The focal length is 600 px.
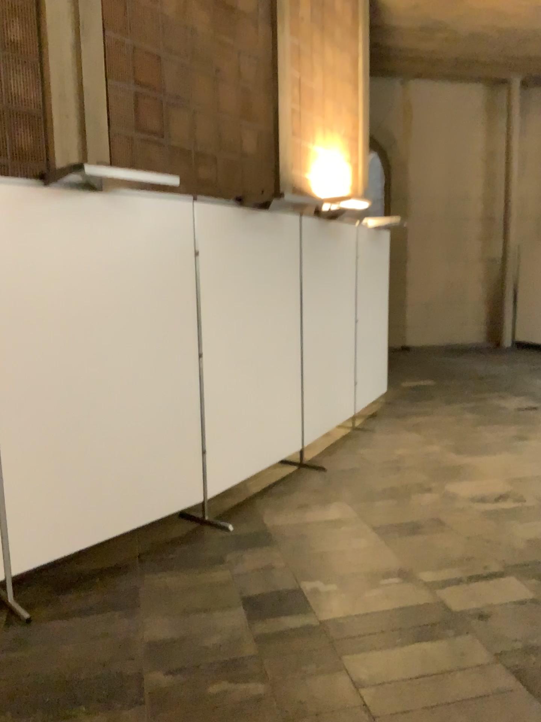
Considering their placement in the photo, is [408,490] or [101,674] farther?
[408,490]

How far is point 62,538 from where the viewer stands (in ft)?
9.93

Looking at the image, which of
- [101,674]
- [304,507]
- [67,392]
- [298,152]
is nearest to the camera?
[101,674]

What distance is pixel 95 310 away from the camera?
3033 millimetres

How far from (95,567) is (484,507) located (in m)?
2.37

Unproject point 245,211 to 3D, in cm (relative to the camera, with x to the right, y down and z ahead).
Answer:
(-17, -95, 391)

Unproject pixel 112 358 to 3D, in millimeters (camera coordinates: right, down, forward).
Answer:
(-826, -4, 3137)

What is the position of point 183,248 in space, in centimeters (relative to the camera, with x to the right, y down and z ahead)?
(-50, -63, 343)

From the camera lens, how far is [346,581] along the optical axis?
2984mm

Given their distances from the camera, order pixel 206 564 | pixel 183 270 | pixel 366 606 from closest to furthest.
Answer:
pixel 366 606
pixel 206 564
pixel 183 270

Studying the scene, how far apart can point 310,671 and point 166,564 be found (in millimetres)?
1131

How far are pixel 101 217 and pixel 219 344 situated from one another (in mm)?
1104

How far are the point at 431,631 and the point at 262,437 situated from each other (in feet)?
6.47

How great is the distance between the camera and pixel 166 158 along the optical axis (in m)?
3.70

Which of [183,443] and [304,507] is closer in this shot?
[183,443]

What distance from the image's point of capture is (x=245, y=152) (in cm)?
439

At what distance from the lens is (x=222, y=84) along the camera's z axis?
4129 mm

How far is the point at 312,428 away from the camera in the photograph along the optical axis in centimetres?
494

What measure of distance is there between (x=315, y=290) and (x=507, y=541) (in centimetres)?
234

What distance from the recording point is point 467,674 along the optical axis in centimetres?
229

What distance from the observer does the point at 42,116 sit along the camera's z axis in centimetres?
298

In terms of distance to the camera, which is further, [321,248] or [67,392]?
[321,248]

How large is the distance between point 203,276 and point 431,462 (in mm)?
2357
